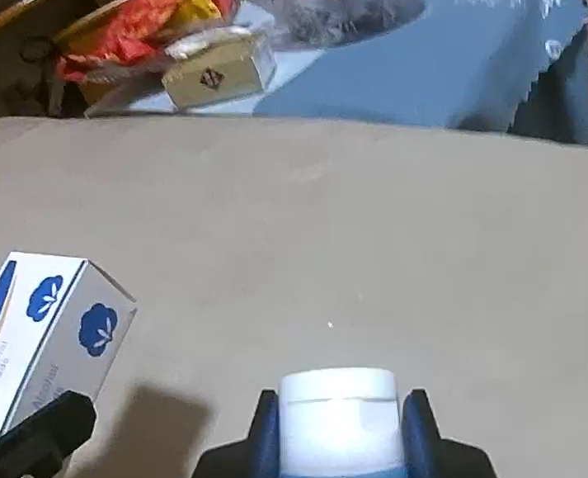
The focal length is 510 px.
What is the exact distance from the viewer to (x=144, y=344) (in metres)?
0.34

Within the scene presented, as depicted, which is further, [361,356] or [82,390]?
[361,356]

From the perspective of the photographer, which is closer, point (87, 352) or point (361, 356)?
point (87, 352)

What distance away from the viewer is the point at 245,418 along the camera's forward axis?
0.27m

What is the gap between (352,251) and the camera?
343 mm

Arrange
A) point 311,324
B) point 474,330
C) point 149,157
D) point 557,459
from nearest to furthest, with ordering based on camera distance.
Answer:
1. point 557,459
2. point 474,330
3. point 311,324
4. point 149,157

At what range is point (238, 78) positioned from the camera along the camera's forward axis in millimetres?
566

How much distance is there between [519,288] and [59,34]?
1.28 m

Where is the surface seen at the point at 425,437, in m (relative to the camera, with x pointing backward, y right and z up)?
(-0.097, 0.027, -0.041)

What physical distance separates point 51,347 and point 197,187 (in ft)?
1.08

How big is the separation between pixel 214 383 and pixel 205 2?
0.59 metres

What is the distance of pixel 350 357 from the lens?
0.28m

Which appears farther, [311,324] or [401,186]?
[401,186]

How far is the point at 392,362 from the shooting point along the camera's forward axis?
0.27m

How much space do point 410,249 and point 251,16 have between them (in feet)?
1.61

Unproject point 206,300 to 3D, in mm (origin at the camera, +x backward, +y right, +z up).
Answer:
(-351, -62, -43)

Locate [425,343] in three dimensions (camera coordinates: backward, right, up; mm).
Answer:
(-273, 73, -58)

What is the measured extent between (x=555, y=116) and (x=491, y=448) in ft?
2.74

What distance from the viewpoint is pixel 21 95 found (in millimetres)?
1475

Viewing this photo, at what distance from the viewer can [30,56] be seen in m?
1.42

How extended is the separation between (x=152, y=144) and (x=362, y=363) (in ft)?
1.31

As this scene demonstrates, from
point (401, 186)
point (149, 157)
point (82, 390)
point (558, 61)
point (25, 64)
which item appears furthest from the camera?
point (25, 64)

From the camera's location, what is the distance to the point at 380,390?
0.11 meters
